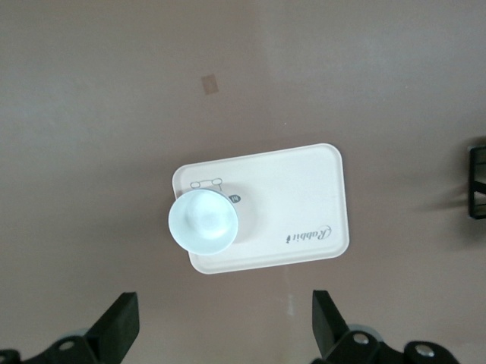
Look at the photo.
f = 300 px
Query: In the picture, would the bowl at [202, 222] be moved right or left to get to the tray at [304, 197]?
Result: Right
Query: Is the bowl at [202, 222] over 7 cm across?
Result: Yes
